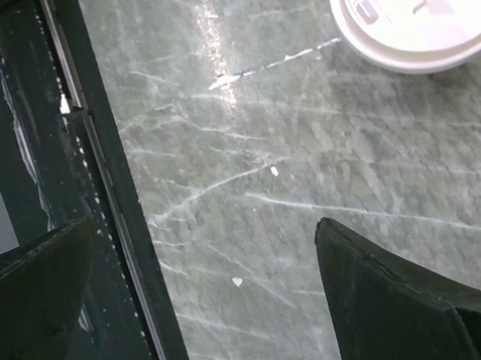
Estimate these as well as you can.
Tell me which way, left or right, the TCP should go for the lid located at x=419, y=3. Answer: Right.
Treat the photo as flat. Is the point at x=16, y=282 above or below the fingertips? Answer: Below.
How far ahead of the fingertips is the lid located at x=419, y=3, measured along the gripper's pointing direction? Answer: 9.7 cm.
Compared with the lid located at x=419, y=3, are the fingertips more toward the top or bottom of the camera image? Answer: Bottom.
